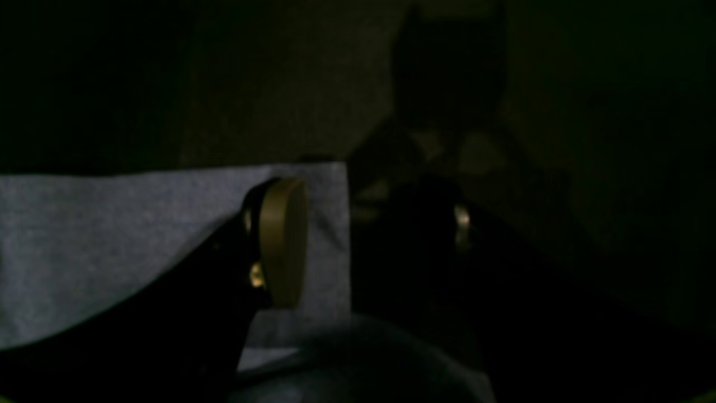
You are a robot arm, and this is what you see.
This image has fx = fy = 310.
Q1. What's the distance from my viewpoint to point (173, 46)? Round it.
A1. Approximately 0.11 meters.

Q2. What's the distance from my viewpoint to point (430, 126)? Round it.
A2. Approximately 0.11 meters.

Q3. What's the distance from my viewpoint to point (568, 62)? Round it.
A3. Approximately 0.10 meters.

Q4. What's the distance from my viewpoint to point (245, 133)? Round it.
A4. Approximately 0.11 meters.

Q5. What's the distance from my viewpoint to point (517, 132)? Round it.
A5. Approximately 0.11 meters.

